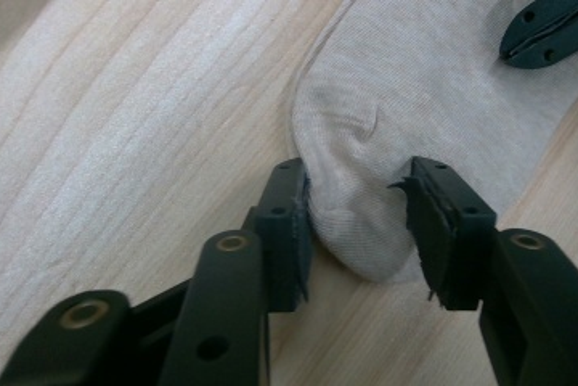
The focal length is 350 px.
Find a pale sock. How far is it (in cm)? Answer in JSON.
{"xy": [413, 89], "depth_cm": 10.0}
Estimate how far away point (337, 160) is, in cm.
9.6
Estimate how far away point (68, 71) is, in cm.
10.1
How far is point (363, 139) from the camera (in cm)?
9.7
